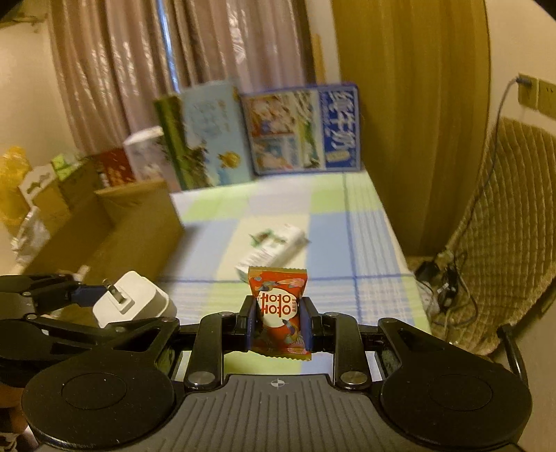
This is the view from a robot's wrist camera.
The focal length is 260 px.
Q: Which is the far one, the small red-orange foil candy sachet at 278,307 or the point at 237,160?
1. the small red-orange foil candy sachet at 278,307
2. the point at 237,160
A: 2. the point at 237,160
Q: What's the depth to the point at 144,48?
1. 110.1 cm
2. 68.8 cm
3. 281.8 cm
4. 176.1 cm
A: 1. 110.1 cm
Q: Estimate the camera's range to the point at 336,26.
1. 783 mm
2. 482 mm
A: 2. 482 mm
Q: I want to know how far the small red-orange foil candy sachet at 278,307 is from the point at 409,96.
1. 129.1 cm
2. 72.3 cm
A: 2. 72.3 cm
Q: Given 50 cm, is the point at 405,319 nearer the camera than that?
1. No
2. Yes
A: 2. Yes
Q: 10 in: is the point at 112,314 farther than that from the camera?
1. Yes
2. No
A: 2. No
